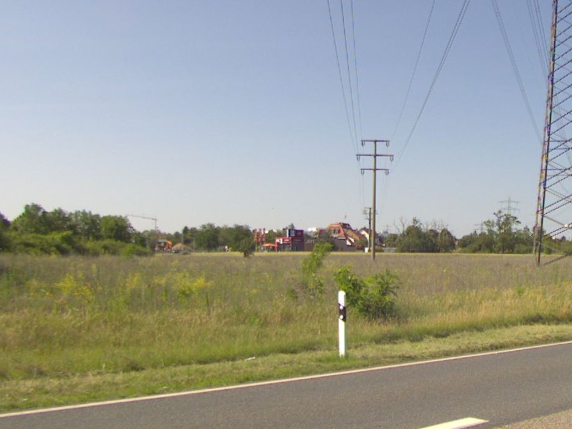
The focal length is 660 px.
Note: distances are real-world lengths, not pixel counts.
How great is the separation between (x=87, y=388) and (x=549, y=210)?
64.8 meters

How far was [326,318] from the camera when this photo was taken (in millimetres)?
15528

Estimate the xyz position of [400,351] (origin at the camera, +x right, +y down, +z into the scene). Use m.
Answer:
(2.04, 2.35, 11.43)

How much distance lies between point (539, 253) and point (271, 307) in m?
54.3

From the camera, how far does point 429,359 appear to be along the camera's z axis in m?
10.7

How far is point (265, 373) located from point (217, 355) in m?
2.10

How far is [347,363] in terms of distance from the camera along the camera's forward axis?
10.2m

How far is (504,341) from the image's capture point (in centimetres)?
1275

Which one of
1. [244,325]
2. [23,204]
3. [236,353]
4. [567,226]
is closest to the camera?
[236,353]

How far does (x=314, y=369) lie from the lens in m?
9.72

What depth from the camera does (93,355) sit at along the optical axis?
11393 millimetres

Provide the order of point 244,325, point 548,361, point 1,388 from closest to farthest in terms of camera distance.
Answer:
1. point 1,388
2. point 548,361
3. point 244,325

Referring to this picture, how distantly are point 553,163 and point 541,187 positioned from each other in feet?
19.5

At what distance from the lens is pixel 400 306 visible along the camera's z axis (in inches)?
724

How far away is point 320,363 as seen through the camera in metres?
10.1

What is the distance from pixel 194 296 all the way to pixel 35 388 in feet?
47.5

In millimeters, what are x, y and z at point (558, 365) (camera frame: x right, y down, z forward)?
(4318, 2301, 9818)

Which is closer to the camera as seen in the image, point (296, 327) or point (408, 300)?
point (296, 327)

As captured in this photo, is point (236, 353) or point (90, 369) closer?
point (90, 369)

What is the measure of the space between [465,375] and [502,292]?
1524 centimetres

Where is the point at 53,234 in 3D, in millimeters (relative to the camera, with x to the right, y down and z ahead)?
(-26724, 2431, 82302)

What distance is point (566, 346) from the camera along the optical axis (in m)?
12.4

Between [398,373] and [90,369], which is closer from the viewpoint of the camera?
[398,373]
